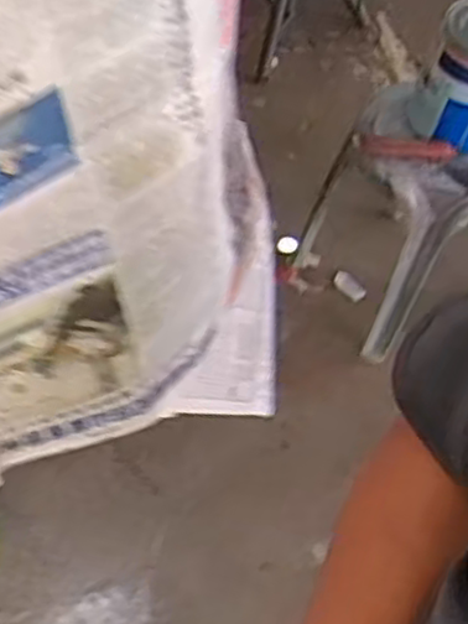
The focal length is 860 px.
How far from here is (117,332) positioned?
25.87 inches

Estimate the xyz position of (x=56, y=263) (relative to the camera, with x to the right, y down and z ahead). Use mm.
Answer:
(-124, -34, 588)

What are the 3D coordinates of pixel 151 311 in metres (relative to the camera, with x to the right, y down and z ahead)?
(-0.065, 0.000, 0.668)

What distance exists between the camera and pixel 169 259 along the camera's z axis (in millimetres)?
654

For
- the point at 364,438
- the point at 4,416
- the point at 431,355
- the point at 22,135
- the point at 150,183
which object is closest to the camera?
the point at 431,355

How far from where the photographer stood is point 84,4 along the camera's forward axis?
0.488m

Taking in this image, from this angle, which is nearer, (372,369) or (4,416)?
(4,416)

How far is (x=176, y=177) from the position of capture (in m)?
0.609

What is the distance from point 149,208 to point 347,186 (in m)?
1.519

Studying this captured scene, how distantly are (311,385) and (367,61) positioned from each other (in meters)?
1.161

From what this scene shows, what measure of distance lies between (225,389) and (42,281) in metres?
0.297

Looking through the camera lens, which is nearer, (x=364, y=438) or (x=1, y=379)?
(x=1, y=379)

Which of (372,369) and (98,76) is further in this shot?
(372,369)

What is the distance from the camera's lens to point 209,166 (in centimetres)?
63.6

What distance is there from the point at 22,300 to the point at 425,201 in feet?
3.719

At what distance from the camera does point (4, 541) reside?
1543mm

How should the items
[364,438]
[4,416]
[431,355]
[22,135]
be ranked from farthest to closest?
[364,438], [4,416], [22,135], [431,355]

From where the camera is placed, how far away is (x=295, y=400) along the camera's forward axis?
6.125 feet

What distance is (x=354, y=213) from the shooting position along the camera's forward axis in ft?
6.875

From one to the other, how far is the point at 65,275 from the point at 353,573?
0.911 feet

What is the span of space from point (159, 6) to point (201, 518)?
4.106ft

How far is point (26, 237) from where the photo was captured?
55.9 centimetres

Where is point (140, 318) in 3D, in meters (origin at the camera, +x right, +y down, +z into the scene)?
(-0.073, 0.005, 0.663)
